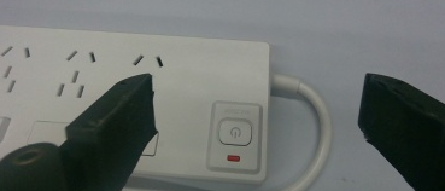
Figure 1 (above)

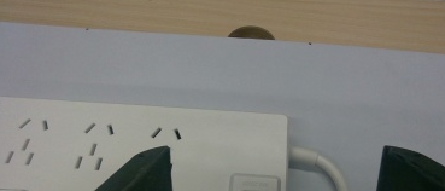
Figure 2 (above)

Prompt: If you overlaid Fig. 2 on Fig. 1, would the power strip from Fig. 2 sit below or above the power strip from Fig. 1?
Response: below

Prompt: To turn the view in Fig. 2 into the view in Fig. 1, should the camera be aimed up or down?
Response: down

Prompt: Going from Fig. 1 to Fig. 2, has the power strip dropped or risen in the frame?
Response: dropped

